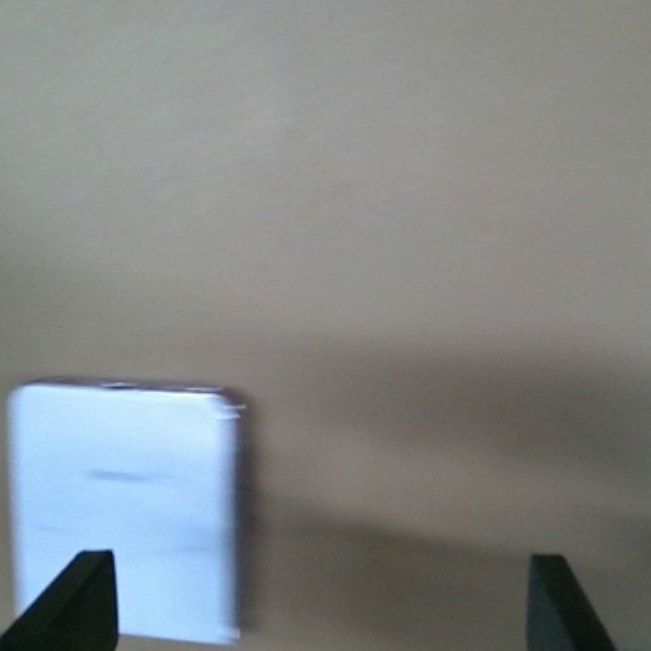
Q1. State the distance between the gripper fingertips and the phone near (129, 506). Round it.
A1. Approx. 4 inches.

